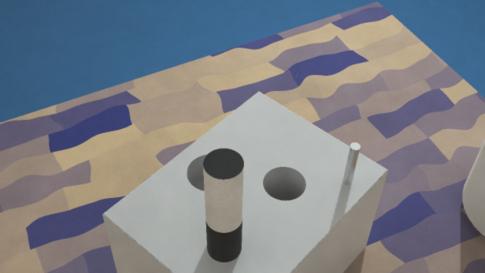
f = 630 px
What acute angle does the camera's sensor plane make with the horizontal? 43°
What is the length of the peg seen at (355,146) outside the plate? 0.027 m
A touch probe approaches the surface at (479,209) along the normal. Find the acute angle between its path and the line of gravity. 90°
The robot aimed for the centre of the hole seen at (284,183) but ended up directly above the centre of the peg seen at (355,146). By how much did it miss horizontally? 0.033 m
